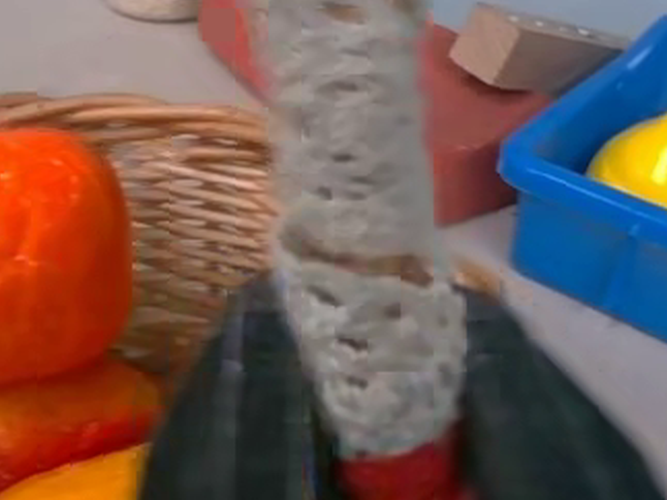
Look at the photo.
Work out how far the point at [529, 133] is from the point at [449, 354]. Measure in inches.
11.1

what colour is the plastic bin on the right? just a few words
bright blue

Depth reading at the spot @ [341, 230], in inches?
2.6

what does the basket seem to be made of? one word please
wicker

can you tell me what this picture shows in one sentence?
a gripper with dark jaws is by a pale, pitted object with a red bit at the bottom, with a woven basket, shiny orange and yellow items, a blue bin holding something yellow, and reddish and tan blocks around it.

